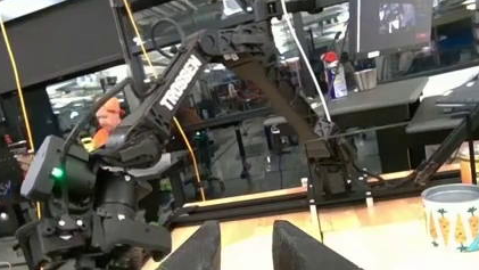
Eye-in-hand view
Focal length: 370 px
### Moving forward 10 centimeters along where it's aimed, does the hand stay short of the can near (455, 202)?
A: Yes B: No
A

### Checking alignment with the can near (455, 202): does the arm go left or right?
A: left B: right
B

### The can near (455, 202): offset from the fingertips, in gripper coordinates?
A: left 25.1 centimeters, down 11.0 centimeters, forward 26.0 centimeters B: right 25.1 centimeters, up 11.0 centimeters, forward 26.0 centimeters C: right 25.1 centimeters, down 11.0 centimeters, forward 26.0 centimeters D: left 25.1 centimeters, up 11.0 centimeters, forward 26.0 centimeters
C

